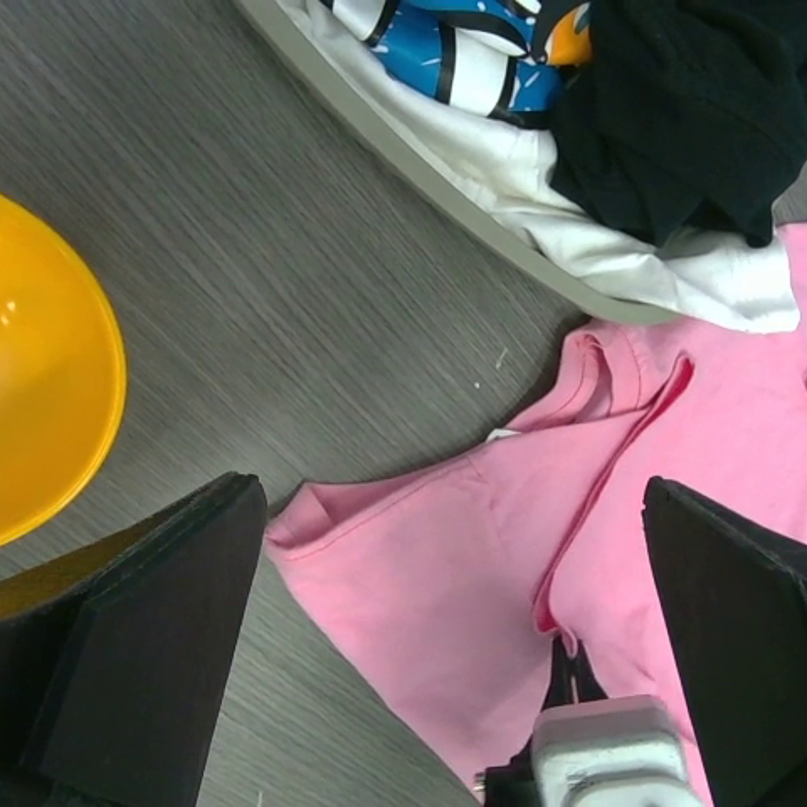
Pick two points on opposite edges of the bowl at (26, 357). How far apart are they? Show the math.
Physical size ~ 9.4 cm
Edges: (26, 212), (26, 532)
Apparent size = 532 - 212 = 320 px
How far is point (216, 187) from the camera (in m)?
0.254
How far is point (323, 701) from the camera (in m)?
0.311
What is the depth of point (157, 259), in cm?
25.0
